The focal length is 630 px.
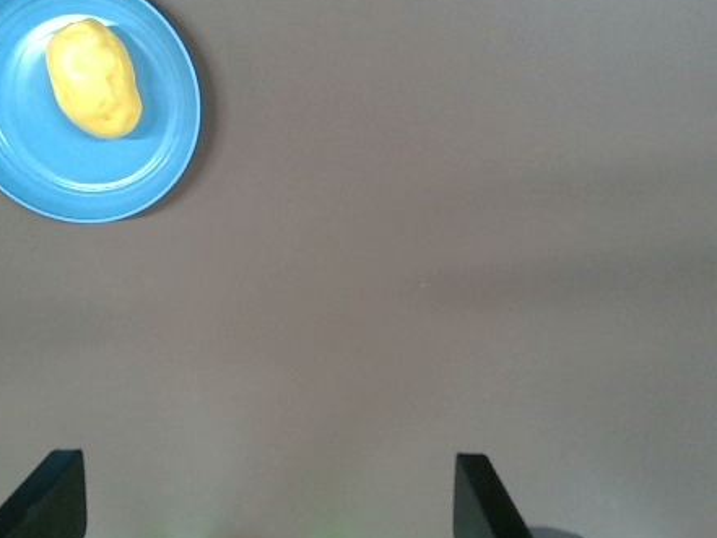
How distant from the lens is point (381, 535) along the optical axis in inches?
27.09

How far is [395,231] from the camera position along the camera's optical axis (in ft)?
1.859

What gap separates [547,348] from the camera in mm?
620

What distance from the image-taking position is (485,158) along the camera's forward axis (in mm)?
549

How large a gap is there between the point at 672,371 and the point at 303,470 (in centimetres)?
37.9

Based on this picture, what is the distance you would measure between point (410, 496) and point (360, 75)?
0.430 metres

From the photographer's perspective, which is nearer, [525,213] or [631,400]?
[525,213]

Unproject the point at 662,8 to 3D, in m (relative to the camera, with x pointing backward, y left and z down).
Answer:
(-0.515, -0.247, -0.212)

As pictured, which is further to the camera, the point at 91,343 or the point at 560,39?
the point at 91,343

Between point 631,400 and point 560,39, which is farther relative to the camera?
point 631,400

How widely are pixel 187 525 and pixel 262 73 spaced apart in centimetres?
47.2

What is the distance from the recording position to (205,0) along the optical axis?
1.591ft

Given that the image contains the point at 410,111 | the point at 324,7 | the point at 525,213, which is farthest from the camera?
the point at 525,213

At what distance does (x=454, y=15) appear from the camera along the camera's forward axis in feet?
1.655

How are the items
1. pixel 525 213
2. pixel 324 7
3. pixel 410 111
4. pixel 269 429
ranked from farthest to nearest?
pixel 269 429
pixel 525 213
pixel 410 111
pixel 324 7

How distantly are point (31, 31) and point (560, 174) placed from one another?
0.457 meters

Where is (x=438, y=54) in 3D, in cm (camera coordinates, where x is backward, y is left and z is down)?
(-51.4, -6.5, -17.7)

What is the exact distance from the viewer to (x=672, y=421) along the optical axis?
2.165ft

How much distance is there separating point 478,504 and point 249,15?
455 mm

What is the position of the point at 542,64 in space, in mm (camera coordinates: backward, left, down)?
(-524, -152, -171)

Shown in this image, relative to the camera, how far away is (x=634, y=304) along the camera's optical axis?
0.610 metres

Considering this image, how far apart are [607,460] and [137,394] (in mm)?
481

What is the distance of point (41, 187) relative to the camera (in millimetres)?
516
